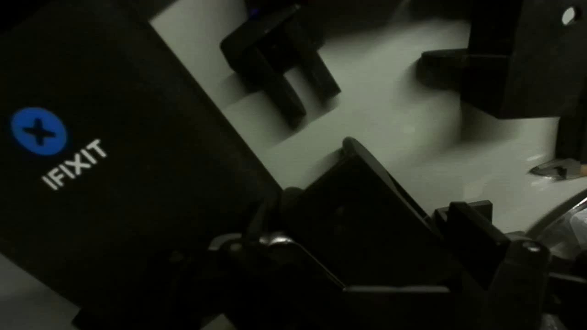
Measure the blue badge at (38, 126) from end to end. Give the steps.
Actual span ≈ 2.2 cm
Endpoints: (38, 107), (38, 155)
Apparent span = 155 - 107 = 48 px
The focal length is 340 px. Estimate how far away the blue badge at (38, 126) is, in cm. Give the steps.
Distance from the camera = focal length × actual span / apparent span = 340 × 2.2 / 48 = 15.6 cm
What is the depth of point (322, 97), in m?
0.175
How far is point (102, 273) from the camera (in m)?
0.181
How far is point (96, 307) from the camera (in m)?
0.190
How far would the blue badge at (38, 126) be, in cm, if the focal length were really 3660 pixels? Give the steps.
Distance from the camera = focal length × actual span / apparent span = 3660 × 2.2 / 48 = 167.8 cm
